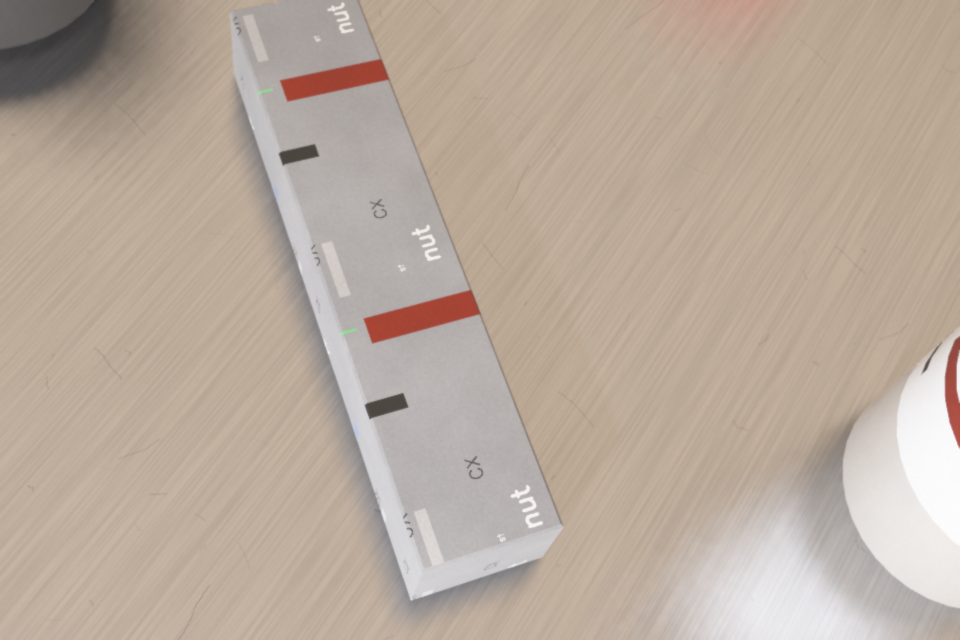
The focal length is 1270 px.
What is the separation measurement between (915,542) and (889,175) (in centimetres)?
14.5

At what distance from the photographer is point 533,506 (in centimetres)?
34.6

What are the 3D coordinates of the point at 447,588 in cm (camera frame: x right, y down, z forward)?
(-0.9, 7.8, 36.8)

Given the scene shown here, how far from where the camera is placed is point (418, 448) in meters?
0.348

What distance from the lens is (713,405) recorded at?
40.5cm

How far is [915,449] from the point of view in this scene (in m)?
0.353

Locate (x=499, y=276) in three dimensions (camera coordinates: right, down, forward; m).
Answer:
(0.006, -0.014, 0.414)

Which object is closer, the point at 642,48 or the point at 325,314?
the point at 325,314

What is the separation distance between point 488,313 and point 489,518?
0.280ft

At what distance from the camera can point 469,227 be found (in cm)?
42.0

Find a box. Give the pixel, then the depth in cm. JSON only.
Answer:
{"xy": [391, 298], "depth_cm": 36.6}

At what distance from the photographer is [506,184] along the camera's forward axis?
429 mm

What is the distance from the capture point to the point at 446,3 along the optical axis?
458 mm

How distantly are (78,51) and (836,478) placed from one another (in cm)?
28.7

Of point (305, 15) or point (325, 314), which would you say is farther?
point (305, 15)

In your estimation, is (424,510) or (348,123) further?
(348,123)

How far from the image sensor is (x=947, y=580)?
1.219 feet
